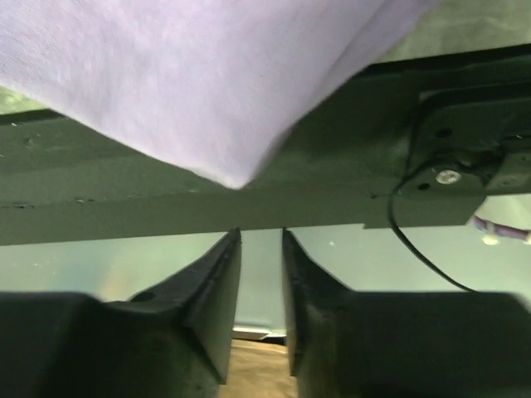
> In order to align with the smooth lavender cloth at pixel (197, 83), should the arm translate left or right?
left
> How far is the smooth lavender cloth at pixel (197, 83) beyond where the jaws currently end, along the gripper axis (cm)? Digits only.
3.5
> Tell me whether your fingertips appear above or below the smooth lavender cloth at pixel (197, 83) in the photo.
below
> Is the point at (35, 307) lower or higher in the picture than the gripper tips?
lower
